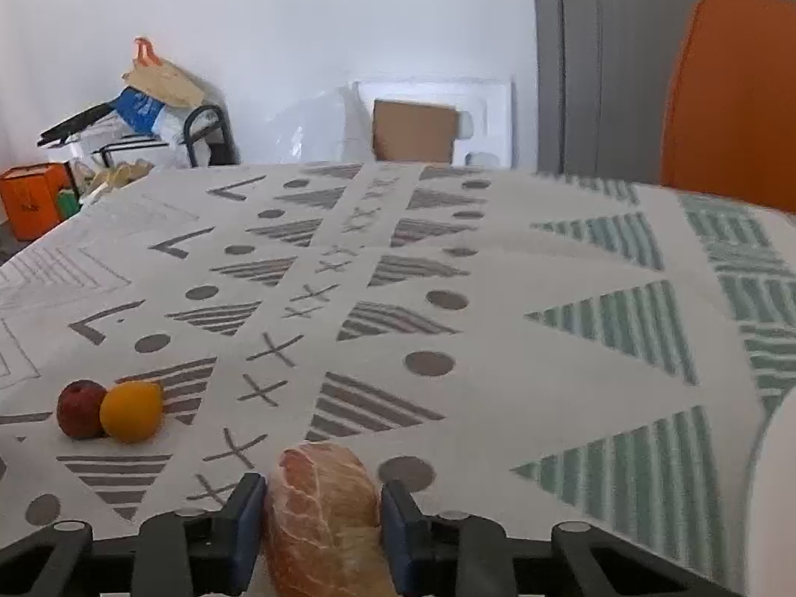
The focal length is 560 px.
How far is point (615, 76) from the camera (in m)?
1.185
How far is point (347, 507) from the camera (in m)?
0.123
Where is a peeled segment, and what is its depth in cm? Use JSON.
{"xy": [330, 572], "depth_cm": 11.3}
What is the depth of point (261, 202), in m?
0.370
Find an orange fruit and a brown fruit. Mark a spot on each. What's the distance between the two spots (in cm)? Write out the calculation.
Orange fruit: at (133, 405), depth ≈ 20.5 cm
Brown fruit: at (79, 402), depth ≈ 20.8 cm
Gap in the image plane ≈ 2.5 cm
Depth gap = 20.8 − 20.5 = 0.3 cm
Straight-line distance = √(gap in the image plane² + depth gap²) = √(2.5² + 0.3²) = 2.5 cm
